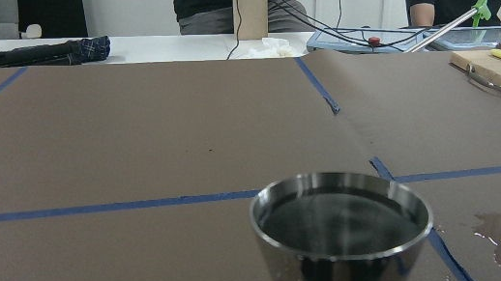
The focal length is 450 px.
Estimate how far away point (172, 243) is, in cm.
29.5
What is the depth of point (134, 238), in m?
0.301
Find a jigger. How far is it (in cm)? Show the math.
Pixel: (342, 234)
Endpoints: (266, 263), (413, 263)
Apparent span = 413 - 266 = 147 px
Actual span ≈ 4.3 cm
Depth = focal length · actual span / apparent span = 450 · 4.3 / 147 = 13.2 cm
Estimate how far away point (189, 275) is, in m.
0.269
